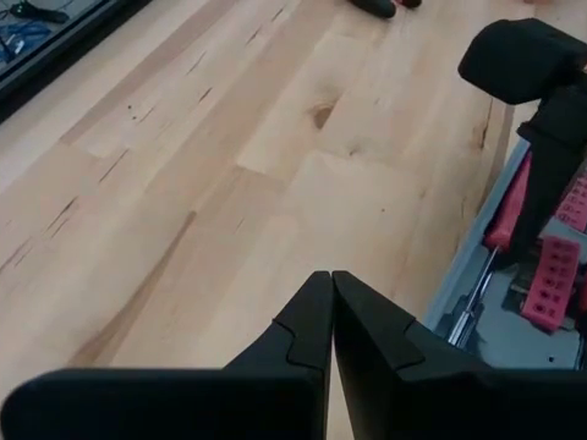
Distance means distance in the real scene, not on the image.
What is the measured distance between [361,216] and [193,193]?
112mm

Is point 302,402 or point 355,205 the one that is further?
point 355,205

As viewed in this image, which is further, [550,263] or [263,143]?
[263,143]

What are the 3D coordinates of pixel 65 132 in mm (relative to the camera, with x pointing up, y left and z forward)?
(67, 173, 302)

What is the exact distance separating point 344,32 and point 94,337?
0.326m

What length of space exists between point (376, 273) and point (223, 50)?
9.77 inches

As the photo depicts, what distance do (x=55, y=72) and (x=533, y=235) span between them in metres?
0.377

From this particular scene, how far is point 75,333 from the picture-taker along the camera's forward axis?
0.707 feet

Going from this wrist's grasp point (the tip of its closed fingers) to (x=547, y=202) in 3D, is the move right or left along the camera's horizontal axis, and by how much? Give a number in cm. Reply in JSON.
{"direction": "right", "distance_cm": 11.1}

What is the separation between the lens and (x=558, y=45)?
171 mm

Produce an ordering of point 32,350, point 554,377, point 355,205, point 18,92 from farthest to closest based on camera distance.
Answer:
point 18,92
point 355,205
point 32,350
point 554,377

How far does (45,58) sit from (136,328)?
252 mm

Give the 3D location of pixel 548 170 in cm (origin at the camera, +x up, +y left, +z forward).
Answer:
(2.3, -11.9, 18.3)

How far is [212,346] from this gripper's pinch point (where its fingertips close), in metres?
0.124

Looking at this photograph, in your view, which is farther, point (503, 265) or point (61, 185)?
point (61, 185)

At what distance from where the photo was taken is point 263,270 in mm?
235

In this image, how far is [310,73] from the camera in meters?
0.337

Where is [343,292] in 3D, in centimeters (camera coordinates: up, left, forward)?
(-1.7, -1.1, 9.0)

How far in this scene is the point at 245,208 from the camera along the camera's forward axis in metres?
0.260

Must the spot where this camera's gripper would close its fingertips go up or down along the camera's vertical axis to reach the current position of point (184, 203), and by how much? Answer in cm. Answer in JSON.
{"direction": "up", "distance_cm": 3.1}

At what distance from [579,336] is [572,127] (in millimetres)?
108

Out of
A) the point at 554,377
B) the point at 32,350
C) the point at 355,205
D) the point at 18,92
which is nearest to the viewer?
the point at 554,377

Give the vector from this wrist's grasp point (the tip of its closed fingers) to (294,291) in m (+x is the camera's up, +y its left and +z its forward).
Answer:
(-0.021, 0.011, 0.118)

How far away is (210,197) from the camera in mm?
266

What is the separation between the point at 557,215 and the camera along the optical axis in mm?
234

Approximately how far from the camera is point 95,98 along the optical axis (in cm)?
32.3

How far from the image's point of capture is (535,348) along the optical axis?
0.198m
